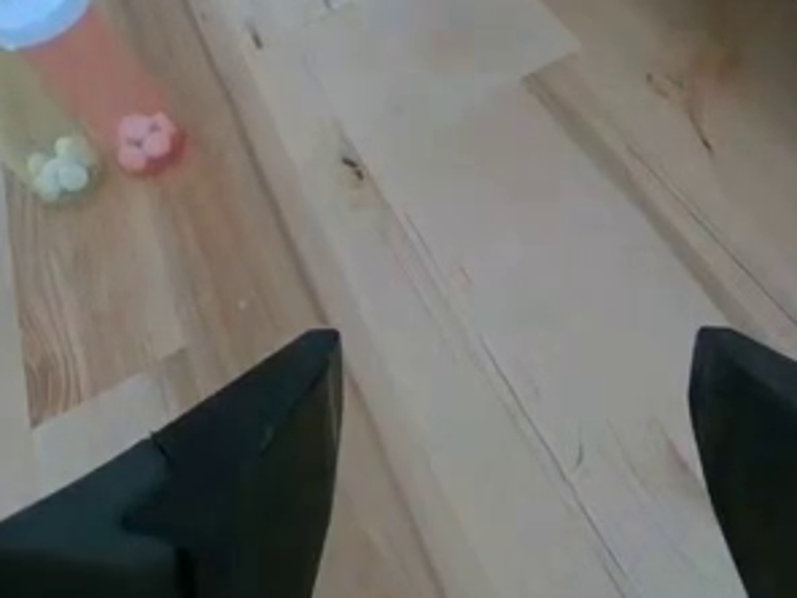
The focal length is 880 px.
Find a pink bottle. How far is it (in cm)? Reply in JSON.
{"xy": [49, 25], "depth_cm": 22.0}
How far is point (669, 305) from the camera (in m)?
0.191
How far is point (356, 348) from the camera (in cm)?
20.7
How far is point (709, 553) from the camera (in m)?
0.158
